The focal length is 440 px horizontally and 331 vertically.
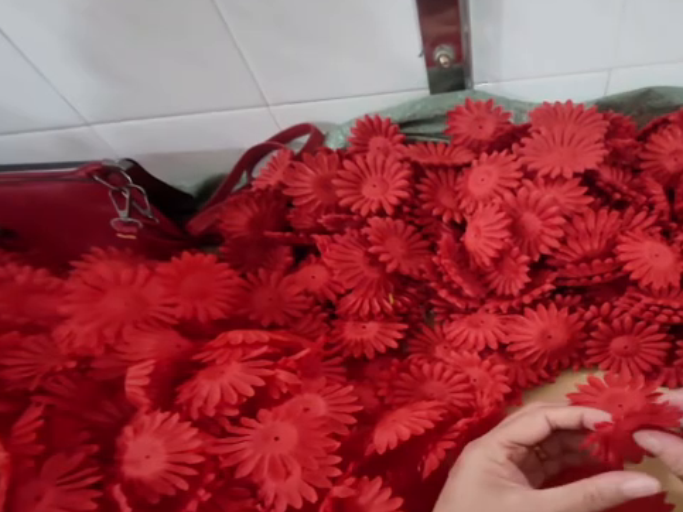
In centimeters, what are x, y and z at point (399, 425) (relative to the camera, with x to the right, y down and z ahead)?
(2.8, 12.3, 23.4)

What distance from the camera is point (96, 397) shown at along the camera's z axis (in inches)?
11.49

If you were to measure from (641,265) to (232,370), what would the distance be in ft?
0.884

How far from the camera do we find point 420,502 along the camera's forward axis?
0.704 feet

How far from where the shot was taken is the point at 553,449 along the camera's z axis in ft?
0.694

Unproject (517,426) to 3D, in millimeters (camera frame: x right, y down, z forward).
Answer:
(87, 115, 201)

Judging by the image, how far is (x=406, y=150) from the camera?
390 mm

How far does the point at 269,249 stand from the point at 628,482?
0.354m

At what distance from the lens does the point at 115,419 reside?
0.276 meters

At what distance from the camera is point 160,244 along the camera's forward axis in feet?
1.405

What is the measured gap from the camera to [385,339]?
1.048 feet

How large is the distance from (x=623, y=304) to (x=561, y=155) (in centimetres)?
14.5

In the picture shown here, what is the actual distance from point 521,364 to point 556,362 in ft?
0.084

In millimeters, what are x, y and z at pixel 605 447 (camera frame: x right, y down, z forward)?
(127, 122, 176)

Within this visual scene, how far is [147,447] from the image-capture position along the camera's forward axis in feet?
0.790

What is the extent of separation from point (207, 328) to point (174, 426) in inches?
3.95

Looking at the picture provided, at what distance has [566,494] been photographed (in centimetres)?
15.2

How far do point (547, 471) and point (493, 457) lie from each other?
6.1 cm
